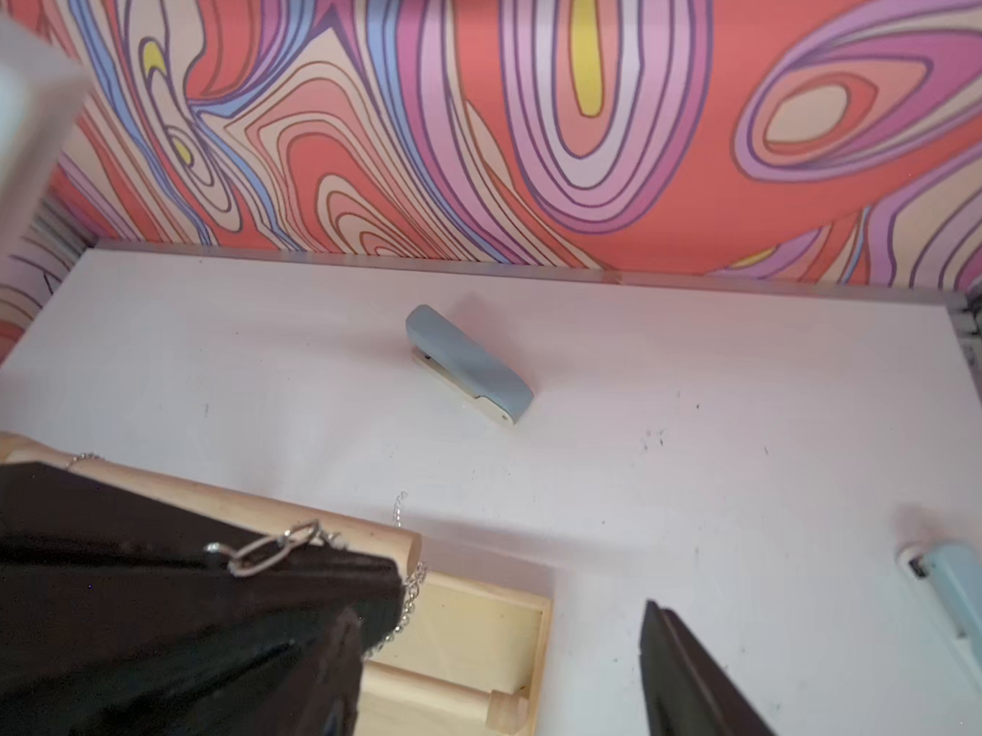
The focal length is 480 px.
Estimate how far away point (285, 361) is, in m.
0.574
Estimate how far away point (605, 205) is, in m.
0.549
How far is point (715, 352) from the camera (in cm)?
52.4
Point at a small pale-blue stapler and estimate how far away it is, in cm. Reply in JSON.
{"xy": [975, 619], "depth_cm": 34.8}
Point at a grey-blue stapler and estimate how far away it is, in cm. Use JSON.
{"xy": [468, 365], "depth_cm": 48.4}
